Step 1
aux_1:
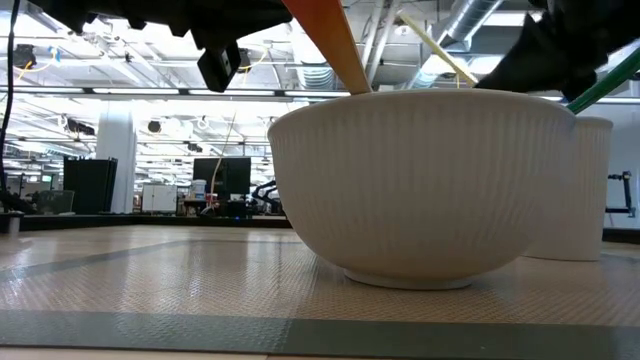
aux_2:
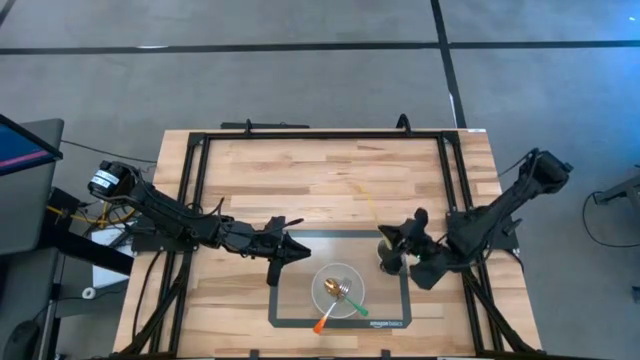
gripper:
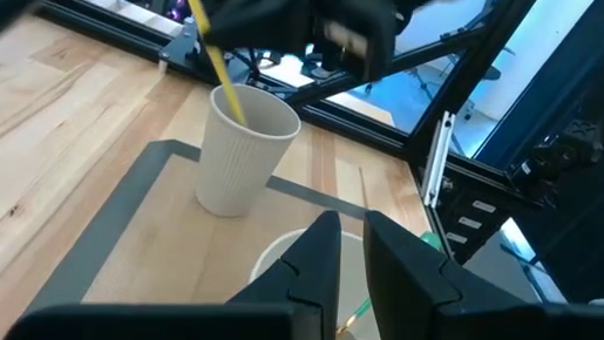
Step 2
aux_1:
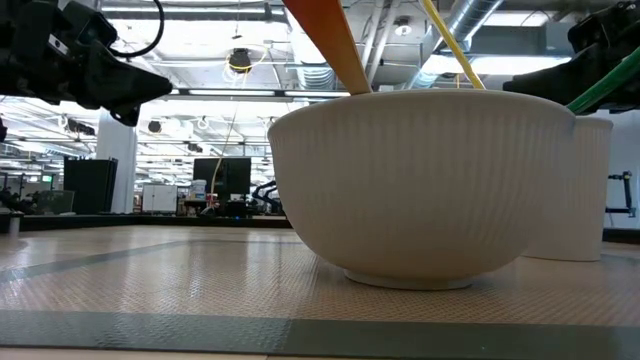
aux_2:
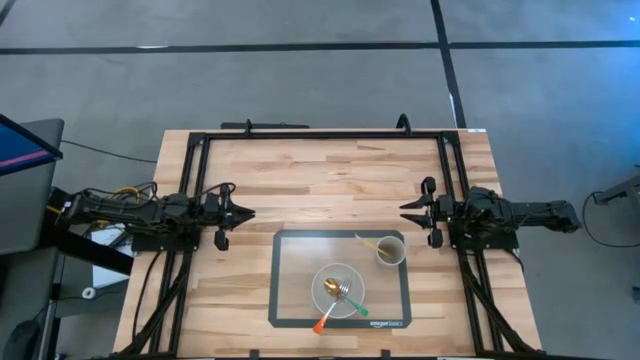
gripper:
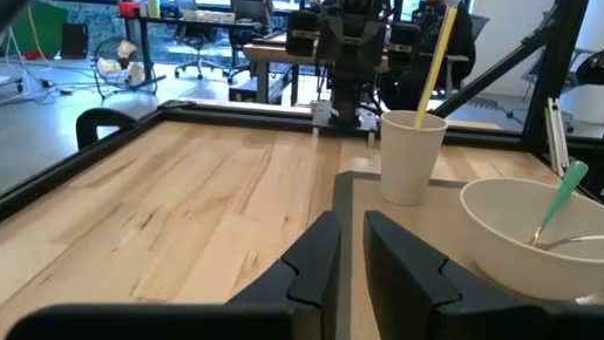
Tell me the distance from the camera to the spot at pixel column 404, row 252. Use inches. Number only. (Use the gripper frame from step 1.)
3.0
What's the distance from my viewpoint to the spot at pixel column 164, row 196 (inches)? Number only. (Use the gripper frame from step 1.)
14.8
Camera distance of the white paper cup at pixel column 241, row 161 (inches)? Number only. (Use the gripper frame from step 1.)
13.4
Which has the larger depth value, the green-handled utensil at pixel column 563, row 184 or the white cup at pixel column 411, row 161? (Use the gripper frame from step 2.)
white cup
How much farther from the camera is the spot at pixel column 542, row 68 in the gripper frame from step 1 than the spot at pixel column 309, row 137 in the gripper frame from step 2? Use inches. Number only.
63.9
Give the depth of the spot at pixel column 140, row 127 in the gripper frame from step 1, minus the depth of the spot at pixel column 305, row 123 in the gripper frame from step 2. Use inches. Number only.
-13.0
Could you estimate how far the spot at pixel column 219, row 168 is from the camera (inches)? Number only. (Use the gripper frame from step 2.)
23.6
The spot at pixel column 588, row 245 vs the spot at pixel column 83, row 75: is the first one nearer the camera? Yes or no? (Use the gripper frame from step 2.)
yes
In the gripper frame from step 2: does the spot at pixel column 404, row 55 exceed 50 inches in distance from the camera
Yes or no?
no
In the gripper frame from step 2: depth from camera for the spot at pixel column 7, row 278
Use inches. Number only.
14.0
